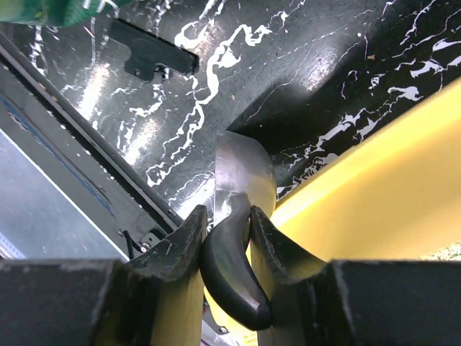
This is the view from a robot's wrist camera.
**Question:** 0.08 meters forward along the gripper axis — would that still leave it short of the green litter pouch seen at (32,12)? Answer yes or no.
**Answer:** yes

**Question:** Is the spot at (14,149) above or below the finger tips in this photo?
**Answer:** above

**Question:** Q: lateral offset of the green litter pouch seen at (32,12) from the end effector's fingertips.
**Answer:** 0.130 meters to the left

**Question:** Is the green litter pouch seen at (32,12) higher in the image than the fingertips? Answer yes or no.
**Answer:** yes

